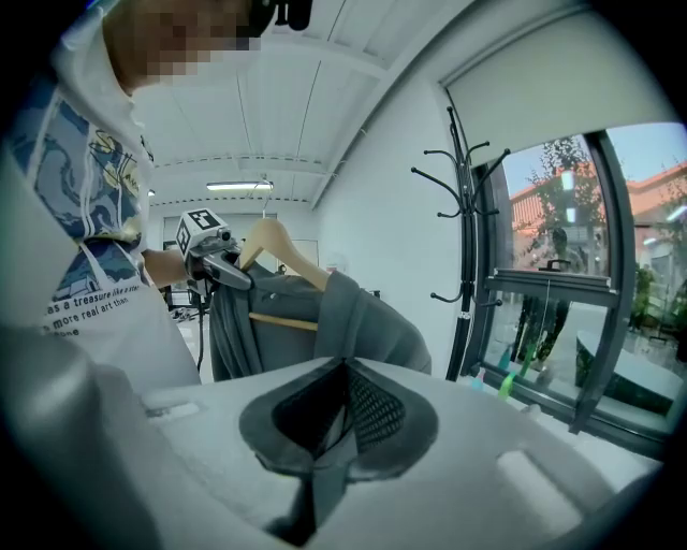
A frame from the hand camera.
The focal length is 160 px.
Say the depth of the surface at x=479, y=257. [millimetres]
Roughly 787 millimetres.
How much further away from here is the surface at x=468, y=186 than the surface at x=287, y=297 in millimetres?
That's about 237 millimetres.
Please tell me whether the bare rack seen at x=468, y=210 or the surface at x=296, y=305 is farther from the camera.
The bare rack seen at x=468, y=210 is more distant.
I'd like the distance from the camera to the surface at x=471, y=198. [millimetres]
It's about 458 millimetres away.
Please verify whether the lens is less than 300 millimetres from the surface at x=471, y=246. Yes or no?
no
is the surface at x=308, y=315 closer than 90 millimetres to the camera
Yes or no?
no
